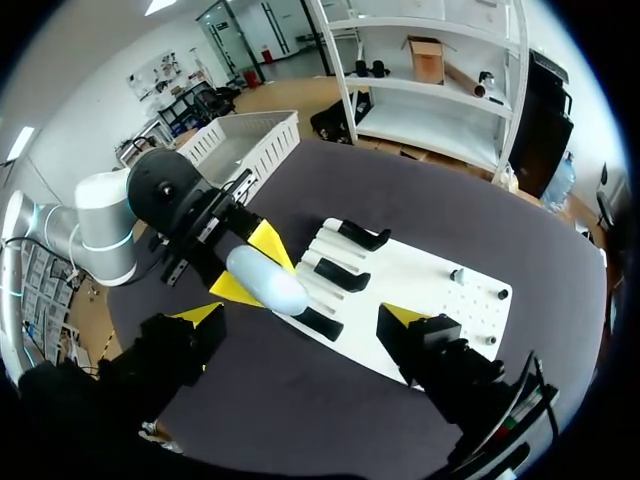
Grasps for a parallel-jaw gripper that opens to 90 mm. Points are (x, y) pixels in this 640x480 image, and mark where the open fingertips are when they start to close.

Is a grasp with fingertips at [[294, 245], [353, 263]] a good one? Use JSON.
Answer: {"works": false, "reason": "slips"}

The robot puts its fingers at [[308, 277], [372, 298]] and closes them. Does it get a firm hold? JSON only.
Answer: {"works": false, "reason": "blocked"}

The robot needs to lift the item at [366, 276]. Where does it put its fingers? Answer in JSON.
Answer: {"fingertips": [[311, 269], [377, 289]]}

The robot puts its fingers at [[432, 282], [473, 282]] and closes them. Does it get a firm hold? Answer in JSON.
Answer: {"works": true}

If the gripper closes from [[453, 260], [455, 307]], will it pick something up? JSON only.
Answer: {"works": true}

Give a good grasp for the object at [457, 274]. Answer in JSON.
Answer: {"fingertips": [[446, 275], [464, 288]]}

